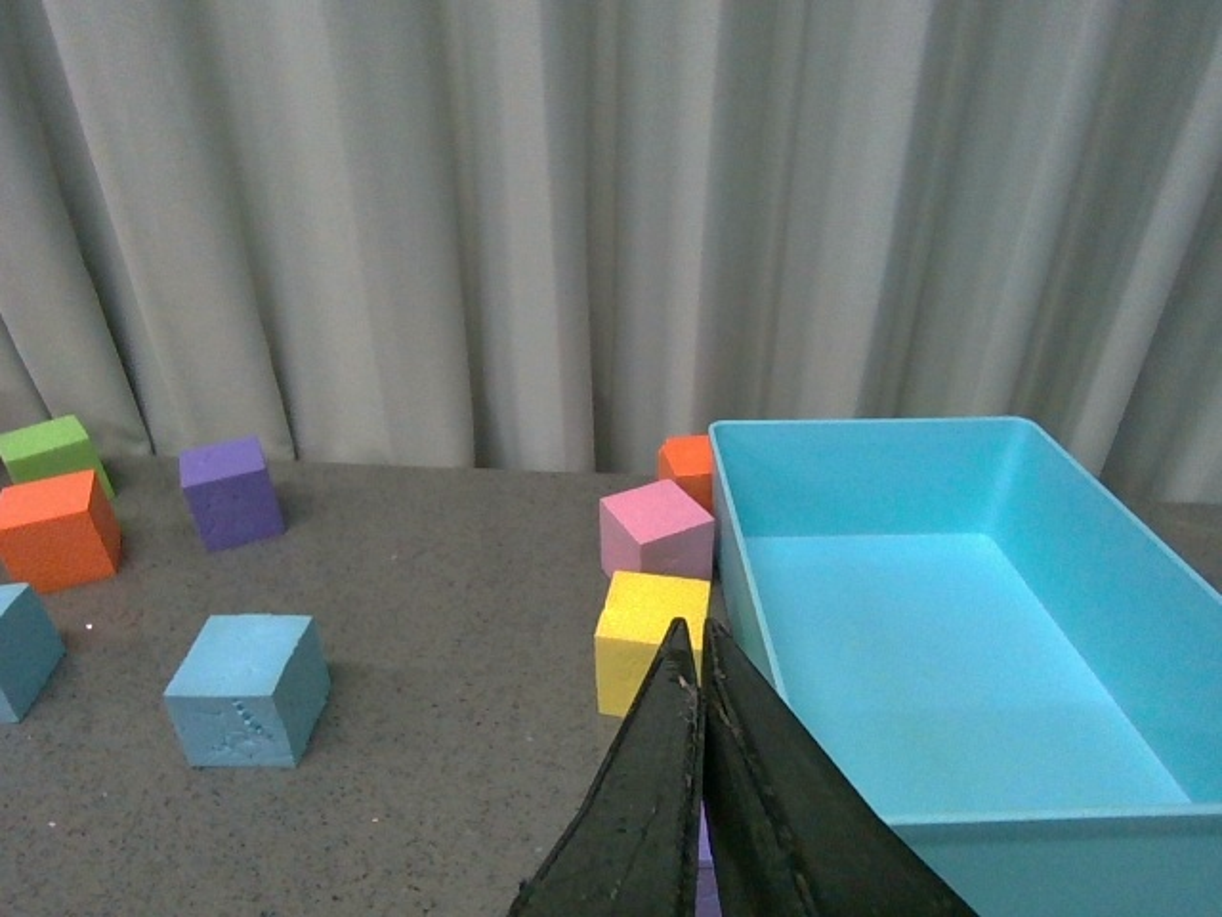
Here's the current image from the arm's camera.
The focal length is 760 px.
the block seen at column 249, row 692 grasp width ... 8.9 cm.
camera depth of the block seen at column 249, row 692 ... 38.5 cm.
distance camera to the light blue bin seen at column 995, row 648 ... 49.8 cm.
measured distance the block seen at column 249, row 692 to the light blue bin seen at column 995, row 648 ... 45.2 cm.
